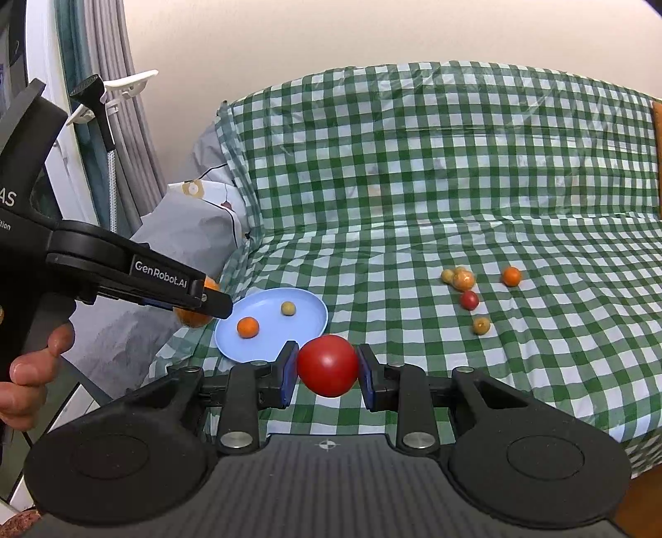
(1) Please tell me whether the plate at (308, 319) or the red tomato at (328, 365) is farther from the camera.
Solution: the plate
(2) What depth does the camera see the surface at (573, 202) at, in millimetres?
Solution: 651mm
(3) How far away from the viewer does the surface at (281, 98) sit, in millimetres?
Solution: 736mm
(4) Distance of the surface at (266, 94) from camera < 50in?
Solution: yes
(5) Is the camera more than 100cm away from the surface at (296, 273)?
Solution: no
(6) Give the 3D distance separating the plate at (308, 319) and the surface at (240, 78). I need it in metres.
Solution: 0.835m
